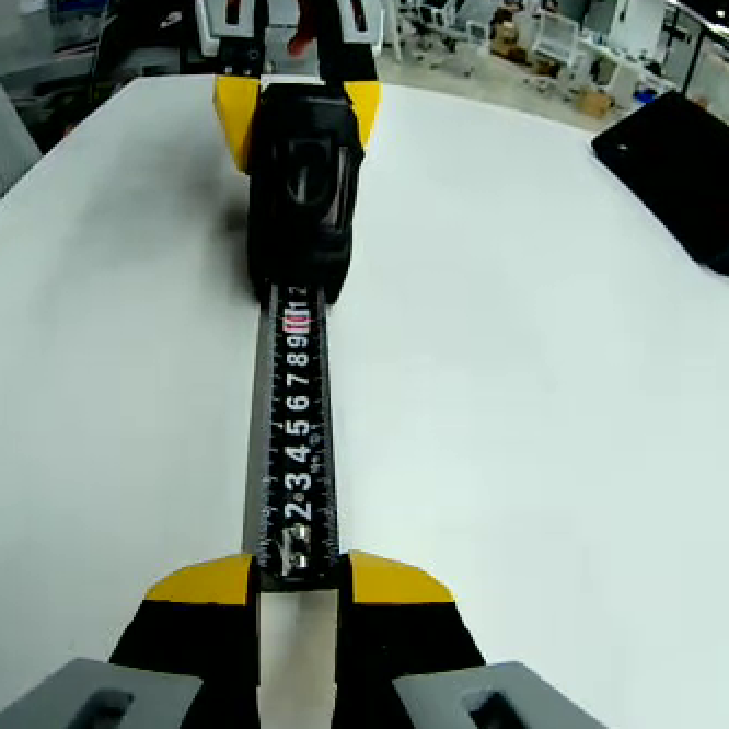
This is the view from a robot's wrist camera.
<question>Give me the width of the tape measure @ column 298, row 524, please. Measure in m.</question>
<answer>0.025 m.</answer>
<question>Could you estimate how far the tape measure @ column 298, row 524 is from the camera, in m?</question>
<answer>0.127 m.</answer>
